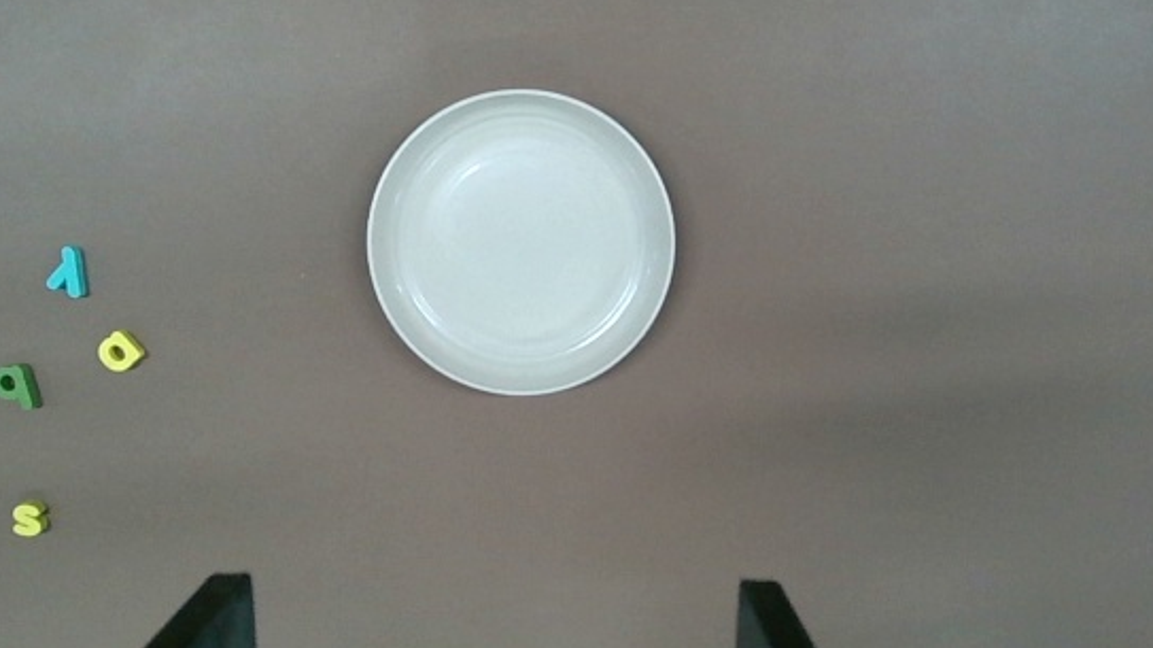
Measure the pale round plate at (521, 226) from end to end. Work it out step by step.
Physical span ≈ 19.9 cm
Edge pixels: (368, 242), (674, 242)
Span in pixels = 674 - 368 = 306 px
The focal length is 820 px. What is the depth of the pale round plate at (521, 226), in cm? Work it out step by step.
Depth = focal length × physical span / span in pixels = 820 × 19.9 / 306 = 53.3 cm
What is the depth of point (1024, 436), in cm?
57.6
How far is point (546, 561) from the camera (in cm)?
59.7
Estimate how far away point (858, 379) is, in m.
0.570
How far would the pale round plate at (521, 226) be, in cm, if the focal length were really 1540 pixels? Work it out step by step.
Depth = focal length × physical span / span in pixels = 1540 × 19.9 / 306 = 100.2 cm
